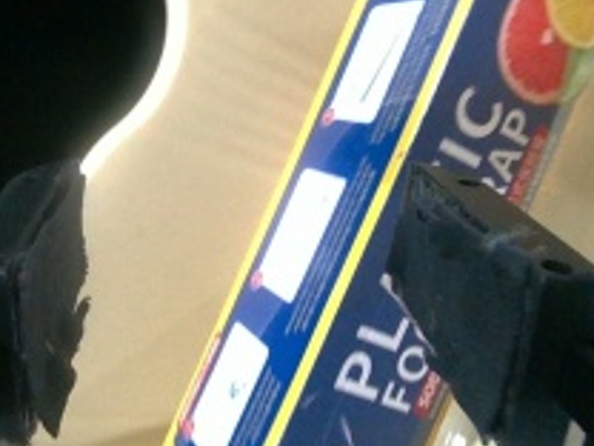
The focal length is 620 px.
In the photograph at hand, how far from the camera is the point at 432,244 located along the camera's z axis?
9.2 centimetres

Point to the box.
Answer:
[432,81]

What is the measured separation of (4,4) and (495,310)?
2.734ft

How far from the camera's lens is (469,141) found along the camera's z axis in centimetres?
11.3

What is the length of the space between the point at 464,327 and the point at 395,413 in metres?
0.03

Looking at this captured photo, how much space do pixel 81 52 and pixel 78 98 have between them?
0.06m

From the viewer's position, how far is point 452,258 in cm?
8.8

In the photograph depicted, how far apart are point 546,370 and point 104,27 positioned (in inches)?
33.36

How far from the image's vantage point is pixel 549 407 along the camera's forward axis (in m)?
0.08

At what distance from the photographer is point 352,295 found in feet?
0.34

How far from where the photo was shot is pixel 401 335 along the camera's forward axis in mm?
105

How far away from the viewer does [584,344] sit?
7.6 centimetres

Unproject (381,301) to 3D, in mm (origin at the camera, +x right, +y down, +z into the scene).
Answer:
(13, 12, 105)

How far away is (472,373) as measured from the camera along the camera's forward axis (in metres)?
0.09

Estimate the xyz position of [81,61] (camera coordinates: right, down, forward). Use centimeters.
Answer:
(-29.9, -22.5, 81.6)
